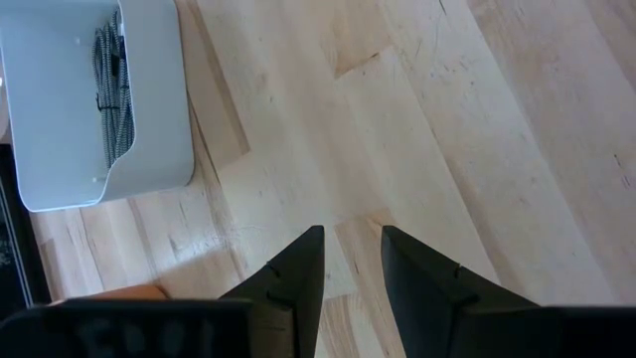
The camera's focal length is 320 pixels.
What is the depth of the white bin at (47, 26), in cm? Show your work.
True size ≈ 15.3 cm
Edges: (9, 107), (185, 87)
Apparent size = √((185 − 9)² + (107 − 87)²) = 177 px
Distance = focal length × true size / apparent size = 320 × 15.3 / 177 = 27.7 cm
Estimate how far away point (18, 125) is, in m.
0.28
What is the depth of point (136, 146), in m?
0.24
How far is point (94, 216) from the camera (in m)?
0.37
